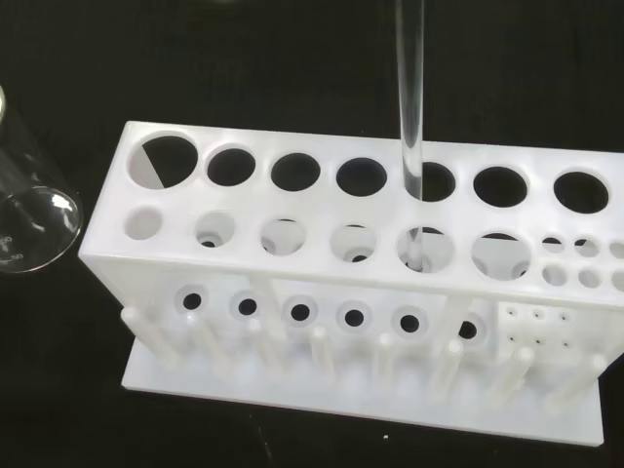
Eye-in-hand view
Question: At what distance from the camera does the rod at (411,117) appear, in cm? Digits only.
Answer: 20.9

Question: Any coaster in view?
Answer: no

